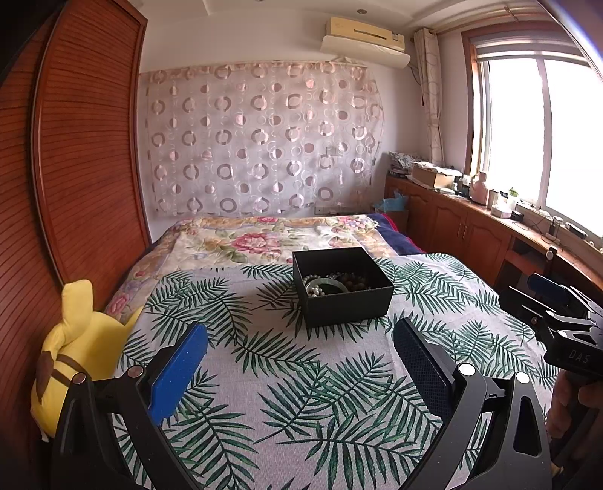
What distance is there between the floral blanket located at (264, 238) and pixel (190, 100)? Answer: roughly 150.9 centimetres
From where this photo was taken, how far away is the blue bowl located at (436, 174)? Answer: no blue bowl visible
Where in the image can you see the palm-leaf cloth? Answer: (302, 377)
